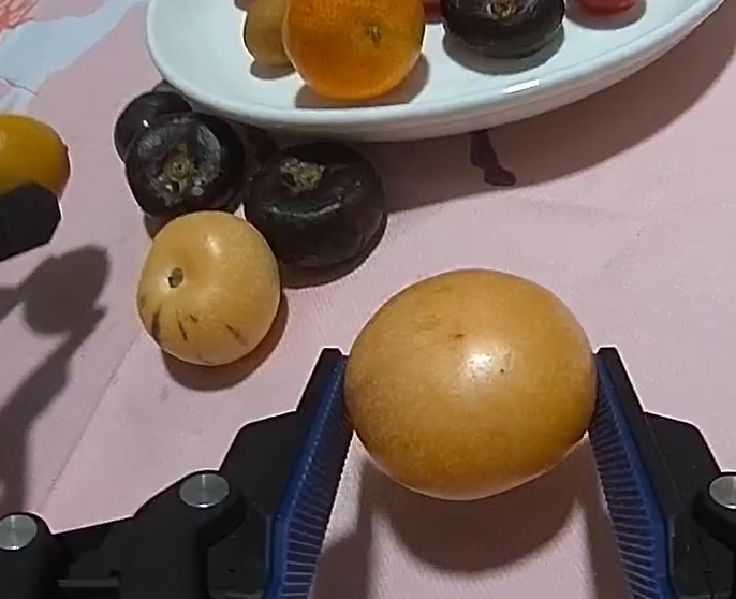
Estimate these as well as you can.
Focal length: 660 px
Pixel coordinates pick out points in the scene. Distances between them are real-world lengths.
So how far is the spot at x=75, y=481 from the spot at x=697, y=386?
7 inches
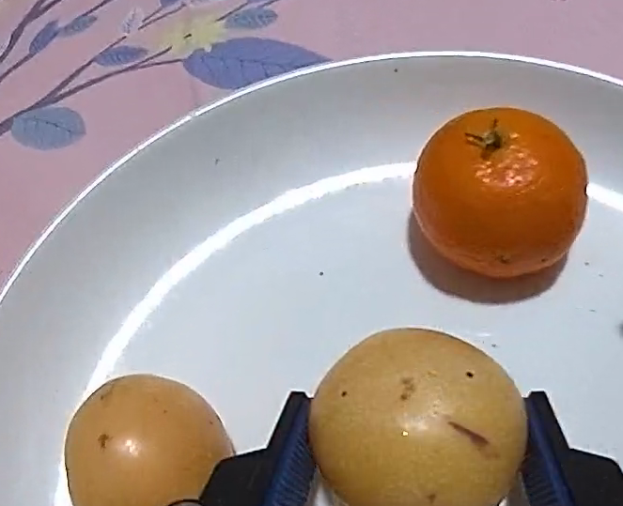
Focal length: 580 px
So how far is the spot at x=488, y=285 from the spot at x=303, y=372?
2 inches
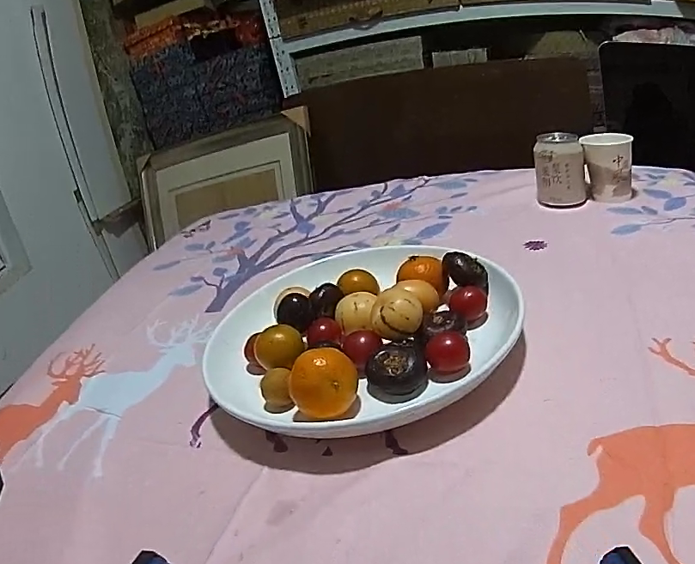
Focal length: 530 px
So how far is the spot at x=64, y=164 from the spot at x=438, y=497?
67 inches
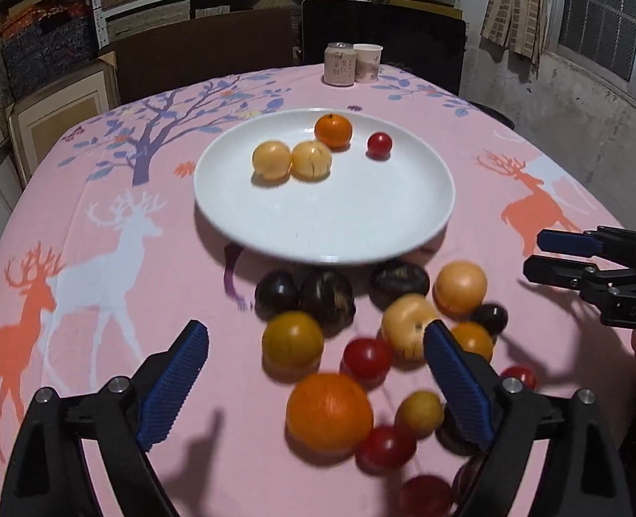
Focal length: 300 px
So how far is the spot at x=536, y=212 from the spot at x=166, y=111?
25 inches
